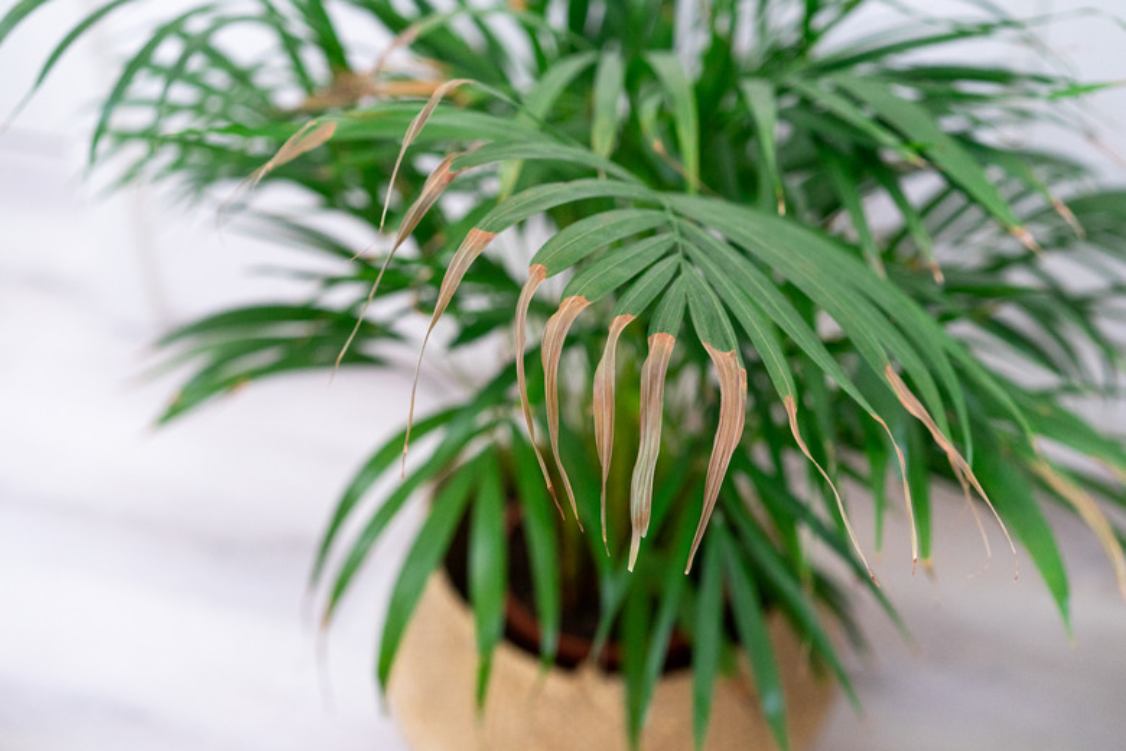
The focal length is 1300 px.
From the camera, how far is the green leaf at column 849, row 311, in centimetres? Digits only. 36.6
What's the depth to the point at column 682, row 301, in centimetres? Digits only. 33.8
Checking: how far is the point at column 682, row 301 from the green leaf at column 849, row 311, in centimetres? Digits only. 5.7
